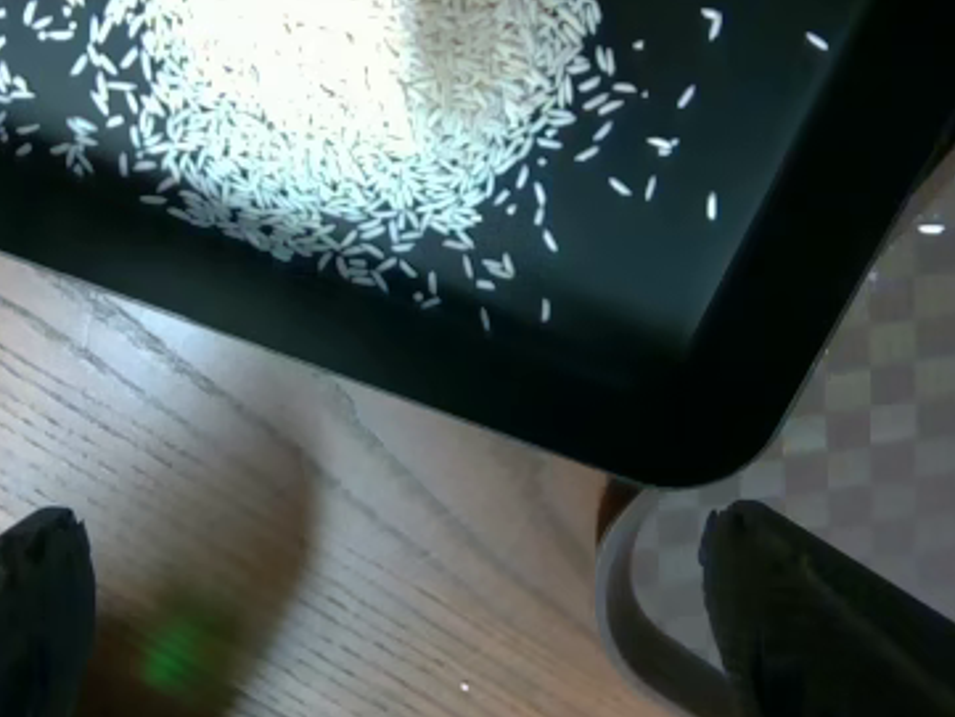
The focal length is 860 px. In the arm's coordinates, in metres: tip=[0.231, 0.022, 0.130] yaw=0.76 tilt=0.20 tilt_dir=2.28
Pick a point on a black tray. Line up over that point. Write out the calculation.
Black tray: pixel (652, 382)
Spot straight below the gripper: (382, 244)
Error right in the image ≈ 0.075 m
Error up in the image ≈ -0.038 m
Image right, in the arm's axes = (cos(yaw), sin(yaw)) = (cos(0.76), sin(0.76)) = (0.725, 0.689)
Image up, in the arm's axes = (-sin(yaw), cos(yaw)) = (-0.689, 0.725)
Move = error right * image right + error up * image up = 0.075 * (0.725, 0.689) + (-0.038) * (-0.689, 0.725) = (0.081, 0.024) m
Target = tip + move = (0.231, 0.022) + (0.081, 0.024) = (0.312, 0.046) m
Length of the move = sqrt(0.081^2 + 0.024^2) = 0.084 m
Lined up before the move (within 0.02 m)? 0.084 >= 0.02, so no
